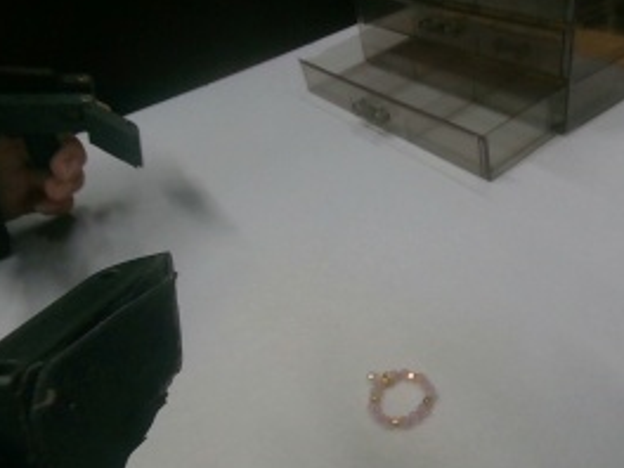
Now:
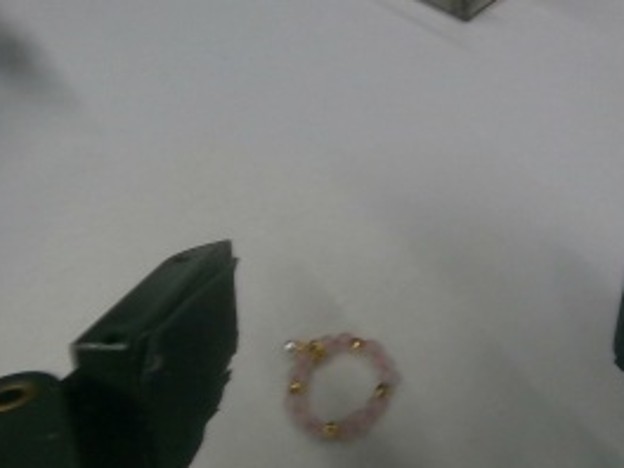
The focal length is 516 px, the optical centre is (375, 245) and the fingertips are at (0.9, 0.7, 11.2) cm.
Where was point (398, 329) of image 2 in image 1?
[438, 367]
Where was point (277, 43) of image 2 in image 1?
[363, 193]
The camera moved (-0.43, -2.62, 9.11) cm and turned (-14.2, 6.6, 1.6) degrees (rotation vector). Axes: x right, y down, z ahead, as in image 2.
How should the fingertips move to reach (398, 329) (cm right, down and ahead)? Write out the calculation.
In image 1: (438, 367)
Lens distortion: small
With the camera's turn undone = (438, 367) rotated by (14.2, -6.6, -1.6) degrees = (379, 235)
Parallax in y = 235 - 329 = -94 px
Pixels from centre = 235 - 245 = -10 px
Depth = (focal length * move down - pixels from centre * move ahead) / parallax = (516 * (-2.62) - (-10) * 9.11) / (-94) = (-1351.92 - (-91.1)) / (-94) = -1260.82 / (-94) = 13.4 cm
Right of the camera = (x - centre x) * depth / focal length = (398 - 375) * 13.4 / 516 = 0.6 cm
Down from the camera = (y - centre y) * depth / focal length = (329 - 245) * 13.4 / 516 = 2.2 cm
From the fingertips = (right, down, depth) - fingertips = (0.6, 2.2, 13.4) - (0.9, 0.7, 11.2) = (-0.3, 1.5, 2.2) cm
Between the fingers? no
